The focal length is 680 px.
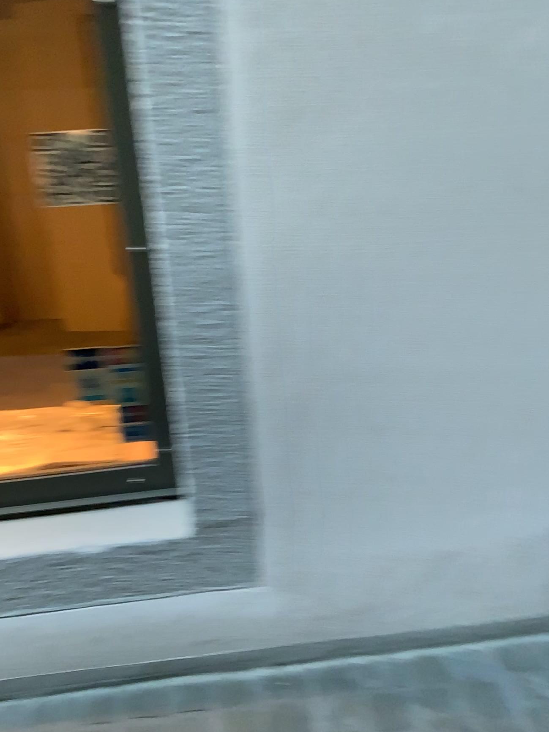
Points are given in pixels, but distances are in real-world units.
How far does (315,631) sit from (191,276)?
0.89 metres

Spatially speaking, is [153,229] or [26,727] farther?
[26,727]

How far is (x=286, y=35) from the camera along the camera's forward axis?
1.22 meters

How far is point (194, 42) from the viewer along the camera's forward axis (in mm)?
1210

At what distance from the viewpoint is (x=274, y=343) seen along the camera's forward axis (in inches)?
54.9

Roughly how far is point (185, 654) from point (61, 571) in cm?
36

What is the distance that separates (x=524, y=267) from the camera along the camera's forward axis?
1.41 metres

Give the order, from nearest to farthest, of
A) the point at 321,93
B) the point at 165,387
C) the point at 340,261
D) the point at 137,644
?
the point at 321,93, the point at 340,261, the point at 165,387, the point at 137,644

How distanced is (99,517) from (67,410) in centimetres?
52

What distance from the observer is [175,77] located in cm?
122

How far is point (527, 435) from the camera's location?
1531 mm

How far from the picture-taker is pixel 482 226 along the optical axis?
1.37 metres

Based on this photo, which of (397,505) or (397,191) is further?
(397,505)

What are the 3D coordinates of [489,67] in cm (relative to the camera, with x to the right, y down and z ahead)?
(41, -56, 128)

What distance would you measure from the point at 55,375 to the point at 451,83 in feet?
10.4

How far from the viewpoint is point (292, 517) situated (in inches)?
59.7

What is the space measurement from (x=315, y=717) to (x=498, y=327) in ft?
3.05

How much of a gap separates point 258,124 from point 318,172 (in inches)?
5.7

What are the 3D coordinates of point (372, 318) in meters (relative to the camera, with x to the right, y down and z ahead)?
(0.20, -0.10, 1.40)

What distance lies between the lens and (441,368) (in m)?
1.45

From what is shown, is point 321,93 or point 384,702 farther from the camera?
point 384,702

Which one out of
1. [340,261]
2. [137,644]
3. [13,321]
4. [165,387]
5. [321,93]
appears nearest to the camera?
[321,93]

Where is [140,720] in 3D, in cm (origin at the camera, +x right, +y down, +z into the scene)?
(-29, 78, 149)
